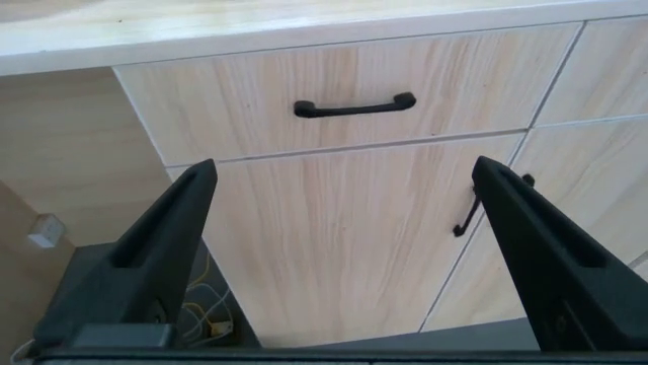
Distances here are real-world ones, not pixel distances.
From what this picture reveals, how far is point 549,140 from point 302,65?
38.8 centimetres

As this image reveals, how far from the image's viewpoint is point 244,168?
1.411 feet

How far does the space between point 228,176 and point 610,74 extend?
0.50 m

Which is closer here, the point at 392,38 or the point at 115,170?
the point at 392,38

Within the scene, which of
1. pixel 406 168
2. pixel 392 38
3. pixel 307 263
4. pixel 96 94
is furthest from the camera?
pixel 96 94

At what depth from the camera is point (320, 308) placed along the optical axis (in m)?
0.80

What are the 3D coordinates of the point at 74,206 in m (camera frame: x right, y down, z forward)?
(-0.827, 0.078, 1.089)

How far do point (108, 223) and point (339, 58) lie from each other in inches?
46.72

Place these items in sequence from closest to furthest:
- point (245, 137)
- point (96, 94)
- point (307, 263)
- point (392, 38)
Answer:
1. point (392, 38)
2. point (245, 137)
3. point (307, 263)
4. point (96, 94)

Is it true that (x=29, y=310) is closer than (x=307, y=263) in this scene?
No

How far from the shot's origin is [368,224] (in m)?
0.57

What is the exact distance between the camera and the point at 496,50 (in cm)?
34.8

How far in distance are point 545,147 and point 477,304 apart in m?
0.57

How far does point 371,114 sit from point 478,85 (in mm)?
128

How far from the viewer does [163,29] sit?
12.44 inches

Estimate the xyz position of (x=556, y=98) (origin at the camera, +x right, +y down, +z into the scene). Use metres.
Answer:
(0.299, -0.108, 0.423)

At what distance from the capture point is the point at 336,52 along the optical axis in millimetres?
321

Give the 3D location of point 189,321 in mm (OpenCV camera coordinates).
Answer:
(-446, 463, 1097)

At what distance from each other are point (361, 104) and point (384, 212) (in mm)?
237

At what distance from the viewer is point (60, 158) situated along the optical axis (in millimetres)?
938

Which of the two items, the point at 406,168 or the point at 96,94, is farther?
the point at 96,94

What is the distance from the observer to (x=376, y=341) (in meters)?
1.02

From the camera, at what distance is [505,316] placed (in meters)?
1.02
